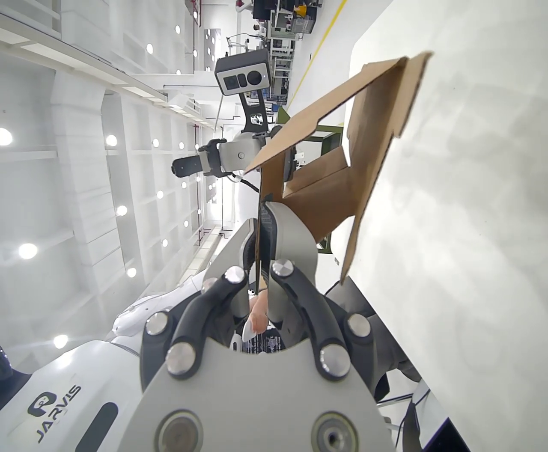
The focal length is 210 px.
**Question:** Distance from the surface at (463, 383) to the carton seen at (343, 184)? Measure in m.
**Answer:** The Euclidean distance from the carton seen at (343, 184) to the surface at (463, 383) measures 0.28 meters.

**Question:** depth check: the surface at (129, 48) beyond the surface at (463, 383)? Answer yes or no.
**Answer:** yes

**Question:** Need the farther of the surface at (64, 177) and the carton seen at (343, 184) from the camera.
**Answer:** From the camera's viewpoint, the farther of the surface at (64, 177) and the carton seen at (343, 184) is the surface at (64, 177).

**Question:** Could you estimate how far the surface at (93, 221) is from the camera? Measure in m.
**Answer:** In this image, the depth of the surface at (93, 221) is roughly 3.45 meters.

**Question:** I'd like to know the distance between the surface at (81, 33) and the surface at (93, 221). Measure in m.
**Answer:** The distance separating the surface at (81, 33) and the surface at (93, 221) is roughly 3.07 meters.

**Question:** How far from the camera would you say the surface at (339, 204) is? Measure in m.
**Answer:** The depth at the surface at (339, 204) is 0.15 meters.

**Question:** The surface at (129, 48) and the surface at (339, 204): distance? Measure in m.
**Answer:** In the real scene, the surface at (129, 48) and the surface at (339, 204) are separated by 5.67 meters, point to point.

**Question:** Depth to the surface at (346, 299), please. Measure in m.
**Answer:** The camera sees the surface at (346, 299) at a depth of 0.70 meters.

